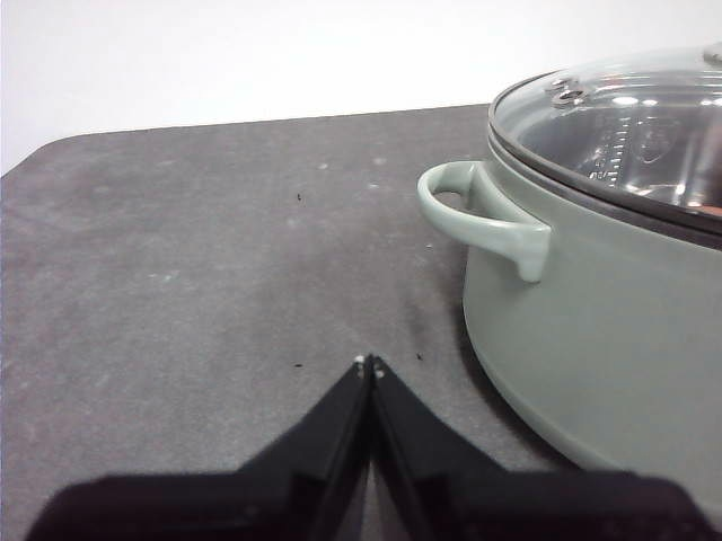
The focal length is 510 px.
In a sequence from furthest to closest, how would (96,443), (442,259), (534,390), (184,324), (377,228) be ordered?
(377,228) > (442,259) > (184,324) > (96,443) > (534,390)

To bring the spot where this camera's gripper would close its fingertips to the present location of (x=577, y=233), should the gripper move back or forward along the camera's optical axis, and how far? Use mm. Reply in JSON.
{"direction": "forward", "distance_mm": 56}

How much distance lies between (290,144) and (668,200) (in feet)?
1.476

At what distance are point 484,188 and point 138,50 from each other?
635mm

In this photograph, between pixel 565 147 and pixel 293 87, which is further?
pixel 293 87

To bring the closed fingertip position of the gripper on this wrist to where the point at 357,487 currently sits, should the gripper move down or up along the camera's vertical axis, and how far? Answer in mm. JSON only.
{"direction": "down", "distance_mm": 18}

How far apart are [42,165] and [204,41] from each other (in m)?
0.261

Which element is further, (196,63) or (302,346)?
(196,63)

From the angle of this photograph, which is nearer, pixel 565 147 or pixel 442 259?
pixel 565 147

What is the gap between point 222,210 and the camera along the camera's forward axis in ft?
1.643

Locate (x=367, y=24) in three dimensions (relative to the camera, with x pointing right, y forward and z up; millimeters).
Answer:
(-3, 703, 338)

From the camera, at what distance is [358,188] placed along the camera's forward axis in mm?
528

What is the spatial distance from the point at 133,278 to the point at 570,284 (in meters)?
0.332

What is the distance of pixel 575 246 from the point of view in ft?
0.628

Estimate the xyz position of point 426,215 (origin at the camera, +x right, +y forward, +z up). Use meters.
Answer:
(0.025, 0.218, 0.024)

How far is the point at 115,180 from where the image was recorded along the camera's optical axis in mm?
577

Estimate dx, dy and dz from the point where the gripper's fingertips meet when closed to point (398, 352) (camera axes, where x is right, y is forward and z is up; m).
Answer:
(0.019, 0.188, -0.024)

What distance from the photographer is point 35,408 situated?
0.959 ft

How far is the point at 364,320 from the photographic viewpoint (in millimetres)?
348

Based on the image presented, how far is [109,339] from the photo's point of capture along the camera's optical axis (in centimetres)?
34.0

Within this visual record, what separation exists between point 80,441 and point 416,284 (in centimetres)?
23.0

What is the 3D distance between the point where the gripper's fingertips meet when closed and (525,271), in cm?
10.1

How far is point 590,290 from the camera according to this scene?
0.192 meters

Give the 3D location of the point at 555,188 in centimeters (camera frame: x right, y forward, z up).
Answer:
(7.0, 19.3, 3.1)

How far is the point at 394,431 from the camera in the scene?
9.2 centimetres

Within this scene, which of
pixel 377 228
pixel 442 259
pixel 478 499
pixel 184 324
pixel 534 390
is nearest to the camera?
pixel 478 499

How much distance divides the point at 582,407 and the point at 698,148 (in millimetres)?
208
